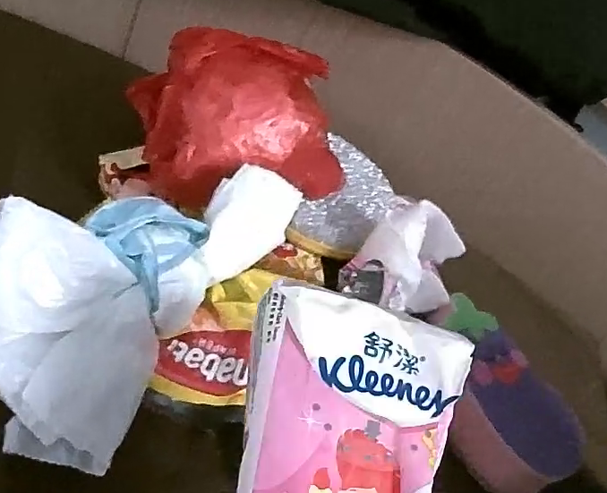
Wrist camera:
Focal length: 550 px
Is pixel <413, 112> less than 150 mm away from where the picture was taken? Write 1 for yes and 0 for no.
0
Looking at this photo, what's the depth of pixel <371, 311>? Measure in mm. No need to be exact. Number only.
120
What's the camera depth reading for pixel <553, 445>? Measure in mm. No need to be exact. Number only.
224
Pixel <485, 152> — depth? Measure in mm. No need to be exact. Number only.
352
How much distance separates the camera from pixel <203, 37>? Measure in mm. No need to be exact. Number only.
241
